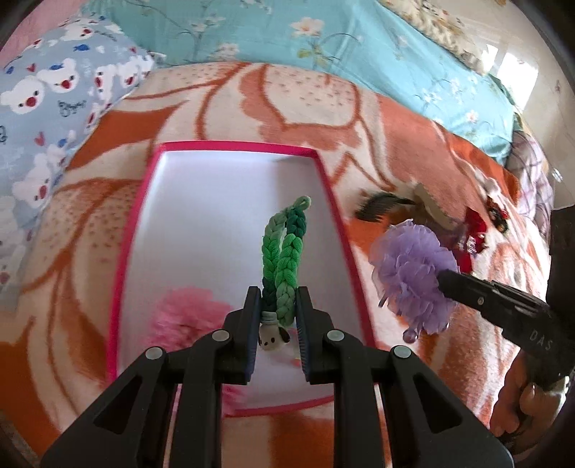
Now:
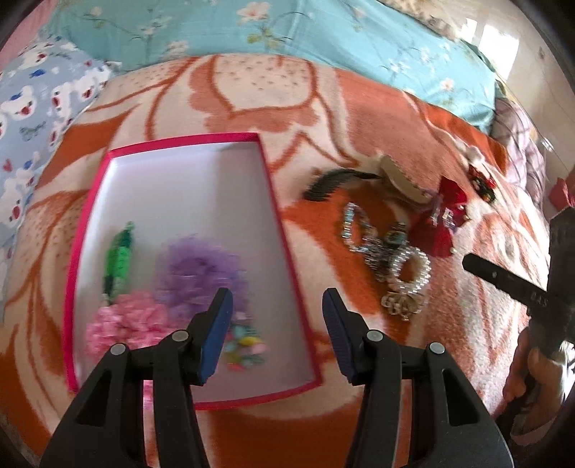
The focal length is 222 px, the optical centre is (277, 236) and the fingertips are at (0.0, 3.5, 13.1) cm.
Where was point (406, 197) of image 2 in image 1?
[436, 223]
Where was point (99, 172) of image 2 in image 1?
[150, 164]
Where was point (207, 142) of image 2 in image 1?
[266, 151]
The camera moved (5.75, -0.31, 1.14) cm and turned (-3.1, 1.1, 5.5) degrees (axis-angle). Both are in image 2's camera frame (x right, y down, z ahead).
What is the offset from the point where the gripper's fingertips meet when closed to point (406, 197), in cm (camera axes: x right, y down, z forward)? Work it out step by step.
Match in image 1: (436, 223)
Lens distortion: too large to triangulate
Estimated depth ≈ 26.4 cm
Right of the camera ≈ 17.6 cm
Down from the camera ≈ -5.2 cm
Offset = (right, down, depth) - fingertips = (17.6, -5.2, 26.4) - (0.0, 3.5, 13.1) = (17.6, -8.7, 13.3) cm
Between the fingers? no
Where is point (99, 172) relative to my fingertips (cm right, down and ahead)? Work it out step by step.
Match in image 1: (150, 164)
Lens distortion: too large to triangulate
Estimated depth ≈ 19.4 cm
Right of the camera ≈ -21.4 cm
Down from the camera ≈ -7.6 cm
Offset = (right, down, depth) - fingertips = (-21.4, -7.6, 19.4) - (0.0, 3.5, 13.1) = (-21.4, -11.1, 6.3) cm
Between the fingers? no
